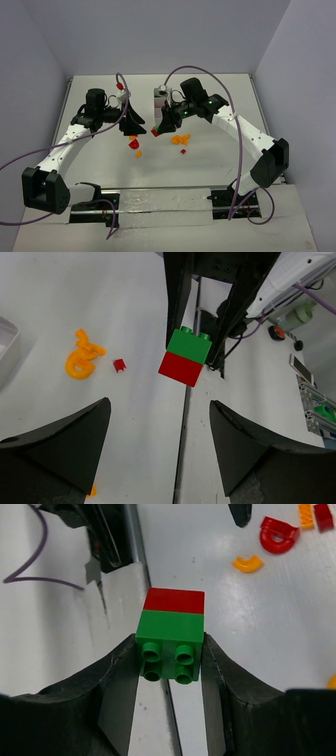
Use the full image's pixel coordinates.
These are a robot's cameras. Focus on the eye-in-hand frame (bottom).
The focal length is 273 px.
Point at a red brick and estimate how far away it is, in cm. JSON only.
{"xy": [174, 600], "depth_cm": 14.4}
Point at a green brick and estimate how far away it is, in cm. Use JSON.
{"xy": [169, 639], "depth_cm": 12.4}
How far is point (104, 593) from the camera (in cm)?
50.5
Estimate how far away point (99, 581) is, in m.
0.520
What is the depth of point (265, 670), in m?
0.357
